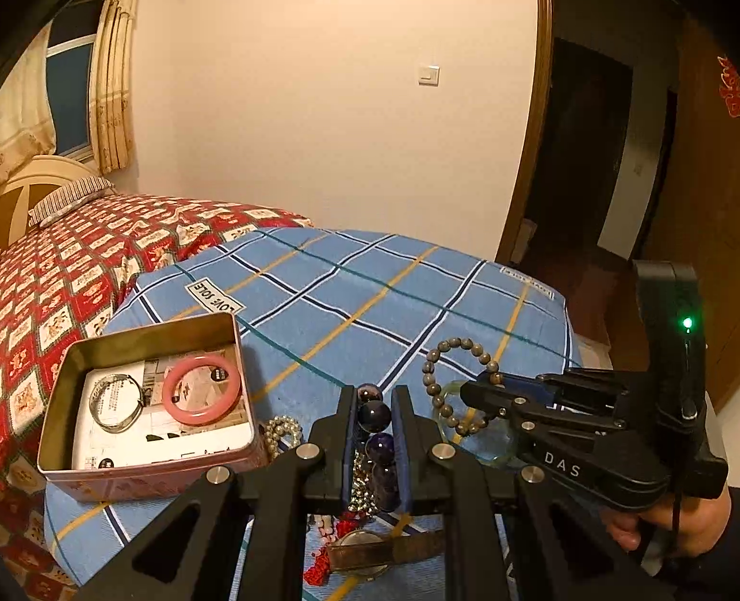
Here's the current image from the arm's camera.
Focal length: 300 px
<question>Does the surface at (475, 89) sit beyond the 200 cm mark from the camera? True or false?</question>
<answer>false</answer>
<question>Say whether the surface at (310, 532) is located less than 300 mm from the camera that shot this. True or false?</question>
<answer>true</answer>
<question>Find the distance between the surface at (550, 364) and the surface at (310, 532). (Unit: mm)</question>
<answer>around 271 mm</answer>
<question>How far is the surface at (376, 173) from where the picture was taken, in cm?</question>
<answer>around 130.8 cm</answer>
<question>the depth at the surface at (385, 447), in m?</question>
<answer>around 0.104 m</answer>
